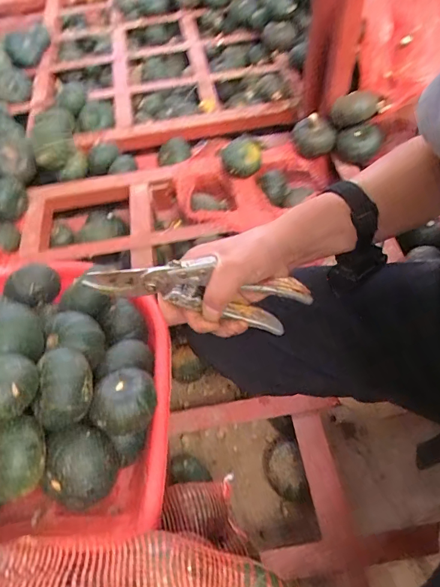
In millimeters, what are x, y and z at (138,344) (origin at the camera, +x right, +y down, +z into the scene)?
(-120, 75, 583)

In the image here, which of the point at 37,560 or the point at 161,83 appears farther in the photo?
the point at 161,83

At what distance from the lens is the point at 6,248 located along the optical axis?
93.2 cm

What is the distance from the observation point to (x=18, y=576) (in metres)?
0.335

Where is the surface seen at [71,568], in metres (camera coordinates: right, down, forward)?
(-0.130, 0.239, 0.342)

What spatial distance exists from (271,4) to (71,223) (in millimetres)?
1112

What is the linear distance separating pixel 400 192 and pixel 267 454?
55.4cm

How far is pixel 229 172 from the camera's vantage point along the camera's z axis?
1.006 meters

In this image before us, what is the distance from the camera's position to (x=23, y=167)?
3.325 ft

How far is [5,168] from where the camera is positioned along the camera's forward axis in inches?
40.22

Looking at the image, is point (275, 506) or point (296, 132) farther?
point (296, 132)

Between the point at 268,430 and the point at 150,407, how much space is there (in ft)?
1.307

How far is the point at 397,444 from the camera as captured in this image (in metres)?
0.760

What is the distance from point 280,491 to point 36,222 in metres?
0.871

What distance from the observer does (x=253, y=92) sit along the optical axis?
134.1 cm

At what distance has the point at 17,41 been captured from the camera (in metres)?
1.504

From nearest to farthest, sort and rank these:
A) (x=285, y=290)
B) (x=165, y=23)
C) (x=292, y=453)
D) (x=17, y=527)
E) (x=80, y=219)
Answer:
(x=285, y=290)
(x=17, y=527)
(x=292, y=453)
(x=80, y=219)
(x=165, y=23)

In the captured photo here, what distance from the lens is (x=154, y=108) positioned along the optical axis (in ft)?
4.356

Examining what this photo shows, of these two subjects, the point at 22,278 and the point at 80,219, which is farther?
the point at 80,219

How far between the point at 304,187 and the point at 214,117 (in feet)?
1.321

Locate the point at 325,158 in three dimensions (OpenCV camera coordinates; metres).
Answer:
(0.274, -0.349, 1.020)

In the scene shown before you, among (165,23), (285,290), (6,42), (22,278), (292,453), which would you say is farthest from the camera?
(165,23)

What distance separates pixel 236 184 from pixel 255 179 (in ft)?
0.181
